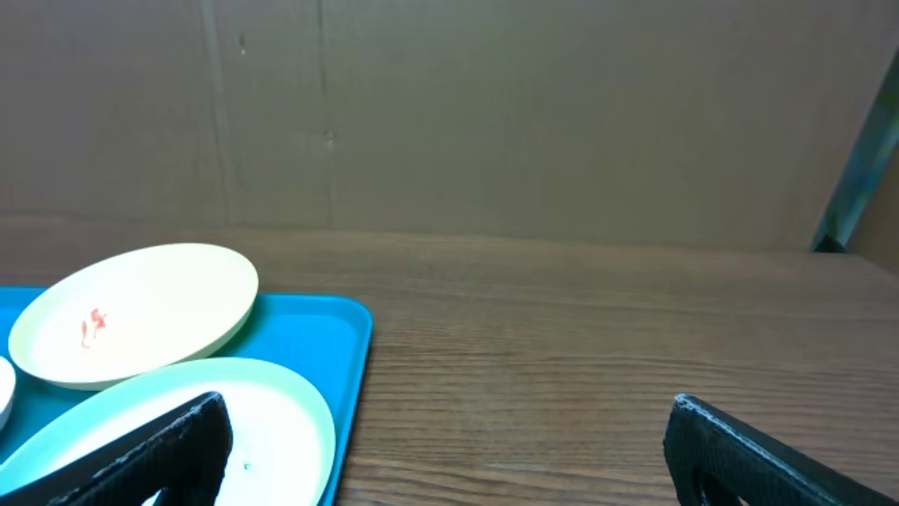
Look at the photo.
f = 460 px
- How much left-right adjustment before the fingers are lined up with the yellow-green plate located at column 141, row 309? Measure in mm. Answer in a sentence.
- The horizontal offset in the image from the tool tip to the yellow-green plate located at column 141, row 309 is 292 millimetres to the left.
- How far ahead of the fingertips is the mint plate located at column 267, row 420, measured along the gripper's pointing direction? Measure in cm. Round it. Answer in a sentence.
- The along-axis distance from the fingertips to the mint plate located at column 267, row 420 works out to 17 centimetres.
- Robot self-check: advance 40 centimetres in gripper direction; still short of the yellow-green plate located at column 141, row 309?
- no
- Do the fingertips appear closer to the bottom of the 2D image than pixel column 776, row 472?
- No.
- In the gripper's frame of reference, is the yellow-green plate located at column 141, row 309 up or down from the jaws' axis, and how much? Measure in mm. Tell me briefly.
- It's 159 millimetres down in the gripper's frame.
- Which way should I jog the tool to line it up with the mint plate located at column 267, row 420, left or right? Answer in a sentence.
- To bring the tool in line with the mint plate located at column 267, row 420, nudge it left.
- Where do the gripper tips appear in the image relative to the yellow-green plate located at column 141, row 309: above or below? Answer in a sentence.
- In the image, the gripper tips are below the yellow-green plate located at column 141, row 309.
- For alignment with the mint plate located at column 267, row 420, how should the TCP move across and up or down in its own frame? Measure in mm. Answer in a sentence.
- The gripper should go 126 millimetres to the left and 169 millimetres down.
